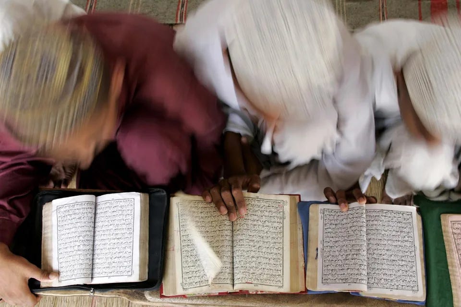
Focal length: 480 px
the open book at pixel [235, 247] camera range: 1.169 m
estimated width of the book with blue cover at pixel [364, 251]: 0.305 m
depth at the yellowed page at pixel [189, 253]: 1.156 m
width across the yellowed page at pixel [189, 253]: 0.152 m
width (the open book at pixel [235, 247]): 0.325 m
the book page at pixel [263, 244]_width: 0.135 m
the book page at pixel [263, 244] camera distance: 1.171 m
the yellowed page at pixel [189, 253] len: 0.233 m
